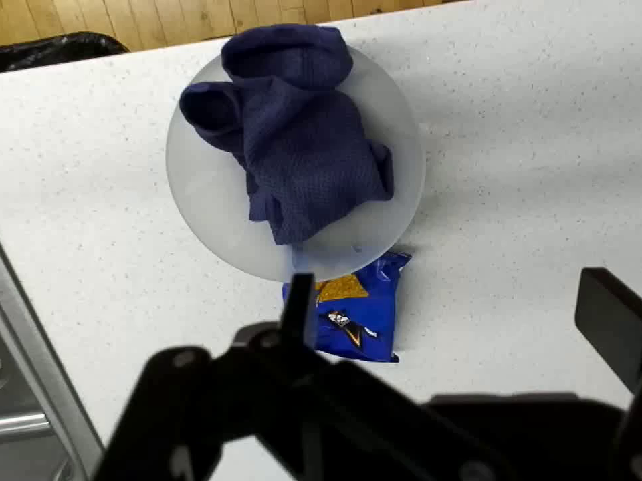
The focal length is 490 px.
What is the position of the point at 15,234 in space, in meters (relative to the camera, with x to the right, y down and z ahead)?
(-0.301, -0.006, 0.508)

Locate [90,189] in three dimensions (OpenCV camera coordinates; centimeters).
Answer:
(-21.9, -4.9, 48.6)

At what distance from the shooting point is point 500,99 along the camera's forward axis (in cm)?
44.0

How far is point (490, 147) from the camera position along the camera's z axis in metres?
0.460

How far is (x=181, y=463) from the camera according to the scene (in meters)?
0.084

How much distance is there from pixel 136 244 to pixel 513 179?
383 millimetres

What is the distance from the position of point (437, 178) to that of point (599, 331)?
1.131 ft

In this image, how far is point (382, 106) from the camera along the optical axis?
0.407 meters

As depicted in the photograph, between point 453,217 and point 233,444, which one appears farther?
point 233,444

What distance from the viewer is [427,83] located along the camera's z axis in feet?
1.429

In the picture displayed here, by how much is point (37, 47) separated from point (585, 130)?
0.810 meters

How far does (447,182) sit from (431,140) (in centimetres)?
4.6

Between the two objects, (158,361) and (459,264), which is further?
(459,264)

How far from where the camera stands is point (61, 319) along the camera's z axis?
0.549 m

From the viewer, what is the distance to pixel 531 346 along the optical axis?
1.834ft

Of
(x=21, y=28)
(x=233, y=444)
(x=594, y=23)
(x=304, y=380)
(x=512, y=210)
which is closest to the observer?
(x=304, y=380)

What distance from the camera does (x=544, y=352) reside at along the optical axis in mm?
562

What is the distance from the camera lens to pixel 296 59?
1.176 feet

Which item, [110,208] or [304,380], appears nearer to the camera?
[304,380]

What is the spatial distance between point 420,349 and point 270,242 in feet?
0.765

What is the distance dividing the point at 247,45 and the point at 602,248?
41.0 centimetres

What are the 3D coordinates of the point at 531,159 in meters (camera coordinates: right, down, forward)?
(0.204, -0.078, 0.464)

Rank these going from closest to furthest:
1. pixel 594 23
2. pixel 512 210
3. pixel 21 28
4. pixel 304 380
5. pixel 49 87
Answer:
pixel 304 380, pixel 594 23, pixel 49 87, pixel 512 210, pixel 21 28
